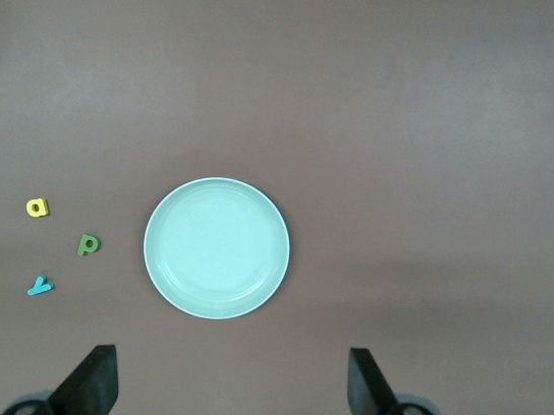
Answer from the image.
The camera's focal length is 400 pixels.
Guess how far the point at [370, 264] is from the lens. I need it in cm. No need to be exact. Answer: approx. 57 cm
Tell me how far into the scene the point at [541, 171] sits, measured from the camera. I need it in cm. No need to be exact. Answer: approx. 57 cm
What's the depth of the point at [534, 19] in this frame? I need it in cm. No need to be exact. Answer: approx. 55 cm
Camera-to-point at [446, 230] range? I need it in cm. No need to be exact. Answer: approx. 57 cm
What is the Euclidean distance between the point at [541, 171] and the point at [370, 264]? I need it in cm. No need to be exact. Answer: approx. 28 cm
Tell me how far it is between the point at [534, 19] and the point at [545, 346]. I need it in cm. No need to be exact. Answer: approx. 47 cm
